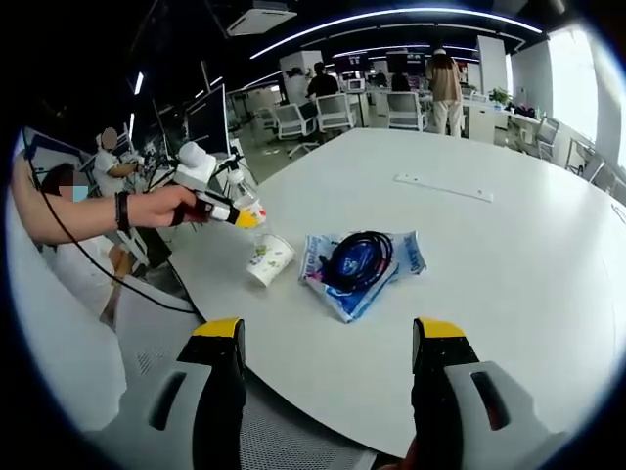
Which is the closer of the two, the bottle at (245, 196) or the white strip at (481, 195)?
the bottle
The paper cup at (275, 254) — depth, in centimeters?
34.5 centimeters
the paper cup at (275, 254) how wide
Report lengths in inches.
3.2 inches
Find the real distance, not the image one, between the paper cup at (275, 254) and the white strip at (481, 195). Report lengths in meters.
0.531 meters
